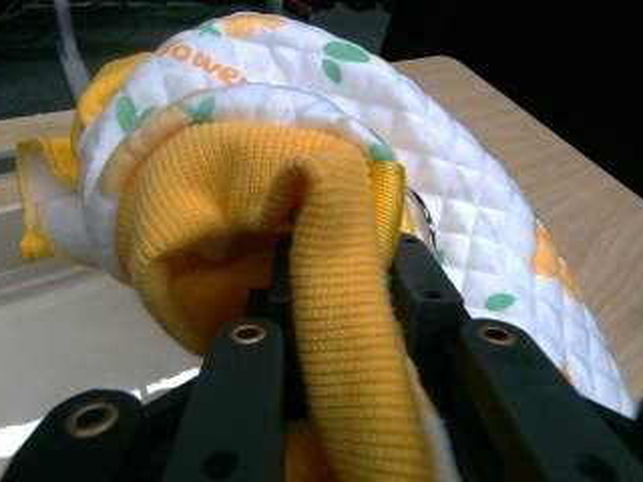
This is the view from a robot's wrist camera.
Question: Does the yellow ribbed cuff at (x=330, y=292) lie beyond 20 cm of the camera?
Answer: no

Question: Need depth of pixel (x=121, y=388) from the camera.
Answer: approx. 23.8 cm

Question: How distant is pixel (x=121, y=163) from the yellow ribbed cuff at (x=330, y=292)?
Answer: approx. 5.6 cm

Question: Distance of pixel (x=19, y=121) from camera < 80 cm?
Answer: yes

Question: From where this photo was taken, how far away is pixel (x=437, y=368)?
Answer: approx. 8.2 cm

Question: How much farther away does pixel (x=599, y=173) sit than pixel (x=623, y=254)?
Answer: approx. 8.9 cm

